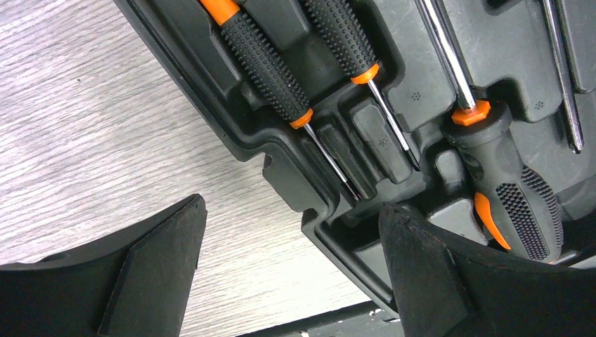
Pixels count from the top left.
Does the part of the tool case @ x=500, y=26 lie within pixel columns width / 2 to width?
=> Yes.
If the tool case @ x=500, y=26 were slid sideways to the farther side edge of the photo, which edge would it reach, right or left?
=> Left.
